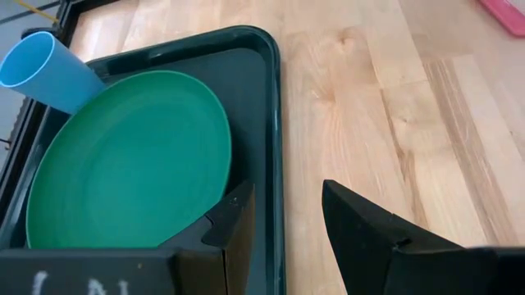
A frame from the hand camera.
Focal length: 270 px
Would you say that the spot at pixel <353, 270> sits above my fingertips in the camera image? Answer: no
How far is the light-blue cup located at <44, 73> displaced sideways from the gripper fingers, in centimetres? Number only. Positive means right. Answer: -25.5
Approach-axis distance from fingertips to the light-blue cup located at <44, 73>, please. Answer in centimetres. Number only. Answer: 20.6
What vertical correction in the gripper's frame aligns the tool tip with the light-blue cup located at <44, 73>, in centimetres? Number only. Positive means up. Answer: 3.6
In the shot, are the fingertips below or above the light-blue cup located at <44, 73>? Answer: below
